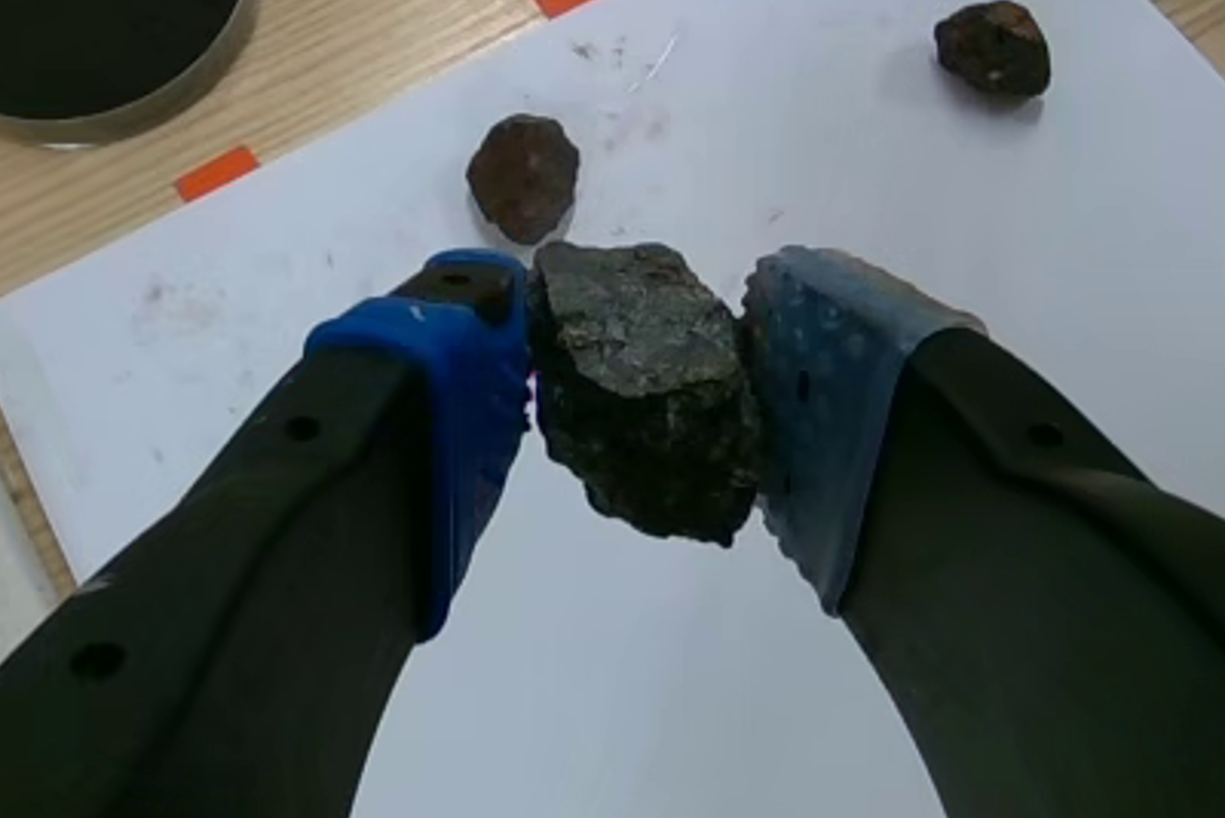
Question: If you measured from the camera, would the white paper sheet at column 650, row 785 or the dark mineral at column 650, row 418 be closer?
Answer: the dark mineral

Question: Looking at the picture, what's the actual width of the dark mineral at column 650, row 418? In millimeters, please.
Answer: ~23 millimeters

